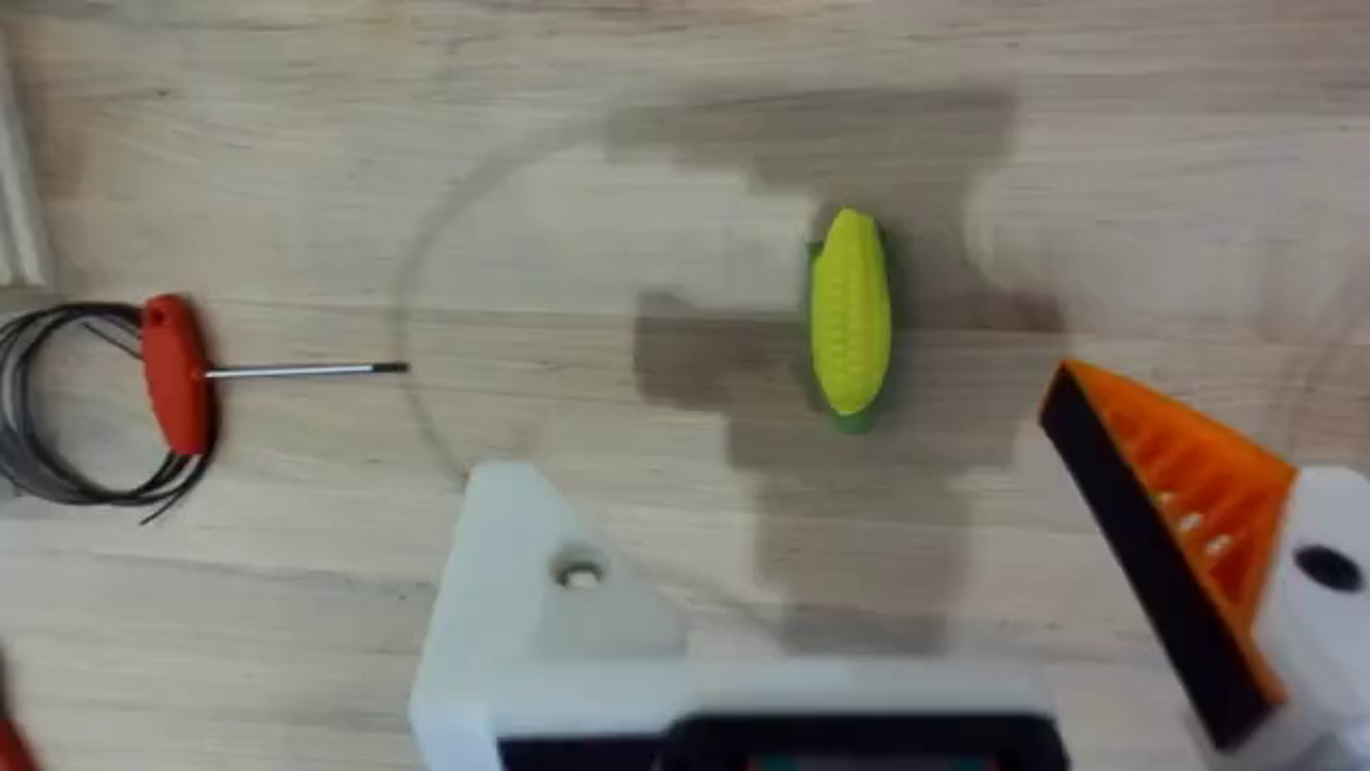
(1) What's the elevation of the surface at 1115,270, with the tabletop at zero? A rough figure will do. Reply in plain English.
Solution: The surface at 1115,270 is 0.00 m above the tabletop.
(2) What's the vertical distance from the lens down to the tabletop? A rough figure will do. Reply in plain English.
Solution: The lens's height over the tabletop is 0.36 m.
